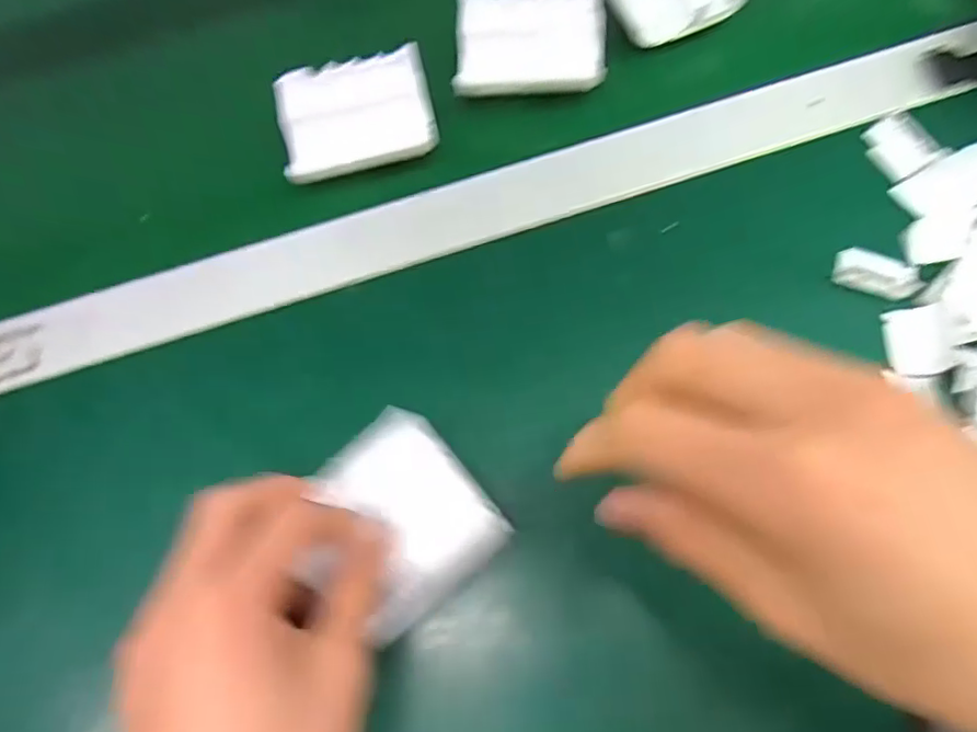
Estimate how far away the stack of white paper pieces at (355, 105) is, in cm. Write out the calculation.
Endpoints: (280, 131), (429, 97)
Physical span ~ 8.7 cm
Apparent span = sqrt((429 - 280)**2 + (131 - 97)**2) = 153 px
Focal length ~ 640 px
Distance from the camera = focal length * physical span / apparent span = 640 * 8.7 / 153 = 36.4 cm
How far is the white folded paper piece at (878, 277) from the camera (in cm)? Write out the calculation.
Endpoints: (834, 260), (924, 286)
Physical span ~ 4.6 cm
Apparent span = sqrt((924 - 834)**2 + (286 - 260)**2) = 94 px
Distance from the camera = focal length * physical span / apparent span = 640 * 4.6 / 94 = 31.3 cm
